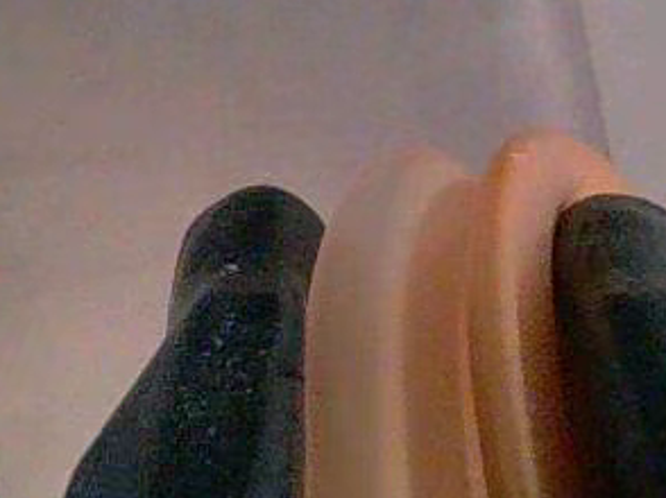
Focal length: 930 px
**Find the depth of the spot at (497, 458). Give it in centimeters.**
7.2 centimeters

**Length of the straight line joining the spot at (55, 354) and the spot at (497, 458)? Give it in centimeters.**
63.2 centimeters

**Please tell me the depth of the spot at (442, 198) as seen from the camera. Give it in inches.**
4.0 inches

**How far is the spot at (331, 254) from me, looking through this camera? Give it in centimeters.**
9.5 centimeters

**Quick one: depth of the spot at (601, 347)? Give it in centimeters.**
7.1 centimeters

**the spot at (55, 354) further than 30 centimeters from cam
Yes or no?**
Yes

